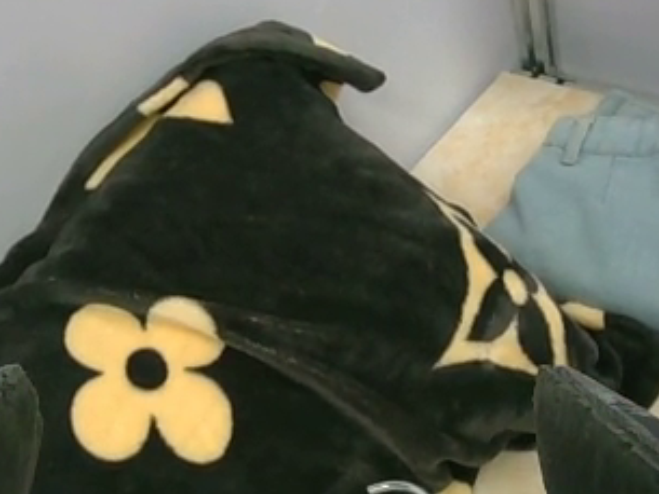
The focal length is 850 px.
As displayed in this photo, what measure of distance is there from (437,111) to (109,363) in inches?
19.72

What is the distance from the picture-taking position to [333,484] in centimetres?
48.0

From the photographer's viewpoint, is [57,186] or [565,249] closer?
[57,186]

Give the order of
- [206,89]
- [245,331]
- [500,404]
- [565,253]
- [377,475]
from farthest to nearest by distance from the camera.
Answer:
[565,253], [206,89], [500,404], [377,475], [245,331]

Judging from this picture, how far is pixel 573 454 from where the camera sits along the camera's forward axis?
0.129m

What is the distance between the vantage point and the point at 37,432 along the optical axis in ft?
0.482

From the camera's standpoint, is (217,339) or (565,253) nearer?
(217,339)

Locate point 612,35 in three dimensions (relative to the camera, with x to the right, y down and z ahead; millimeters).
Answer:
(279, -209, 859)

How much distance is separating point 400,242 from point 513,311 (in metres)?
0.090

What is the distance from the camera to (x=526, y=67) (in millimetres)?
928

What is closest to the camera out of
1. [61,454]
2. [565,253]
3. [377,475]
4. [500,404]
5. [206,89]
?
[61,454]

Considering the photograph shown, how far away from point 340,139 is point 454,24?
32.0cm

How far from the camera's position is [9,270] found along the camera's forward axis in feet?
1.775

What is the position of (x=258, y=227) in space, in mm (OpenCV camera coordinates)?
(-43, -11, 499)

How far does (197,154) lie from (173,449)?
18.8 centimetres

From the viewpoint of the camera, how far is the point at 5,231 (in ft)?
1.833

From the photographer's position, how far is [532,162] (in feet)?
2.446

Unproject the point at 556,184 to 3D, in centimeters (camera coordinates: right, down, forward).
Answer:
(18.9, -5.2, 71.9)

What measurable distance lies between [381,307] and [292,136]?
0.411 ft

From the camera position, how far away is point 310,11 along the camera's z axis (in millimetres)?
686

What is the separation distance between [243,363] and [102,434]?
0.274 feet

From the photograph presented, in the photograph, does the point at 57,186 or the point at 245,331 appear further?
the point at 57,186

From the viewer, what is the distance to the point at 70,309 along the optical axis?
18.42 inches
